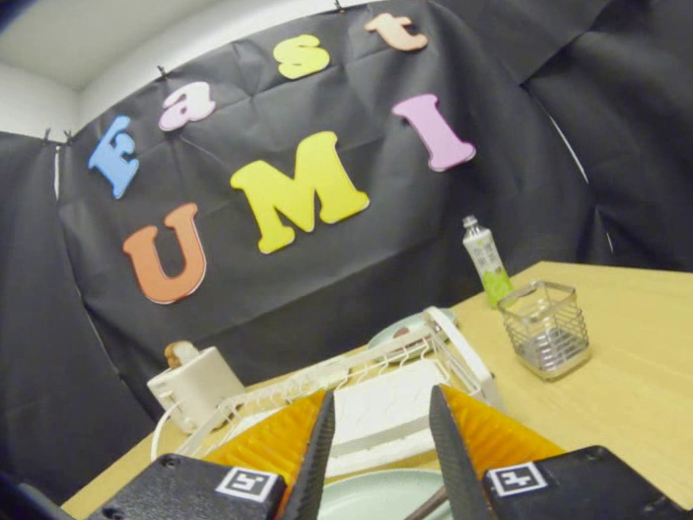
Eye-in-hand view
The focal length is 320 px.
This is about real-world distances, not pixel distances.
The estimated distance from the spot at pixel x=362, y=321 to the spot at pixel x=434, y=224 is 37.2cm.
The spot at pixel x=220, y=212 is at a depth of 89.4cm.
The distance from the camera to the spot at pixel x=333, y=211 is 89.7cm.
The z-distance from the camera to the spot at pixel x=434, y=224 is 87.6cm.
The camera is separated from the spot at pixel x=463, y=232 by 88.2cm.
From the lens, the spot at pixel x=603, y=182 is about 75.7cm away.
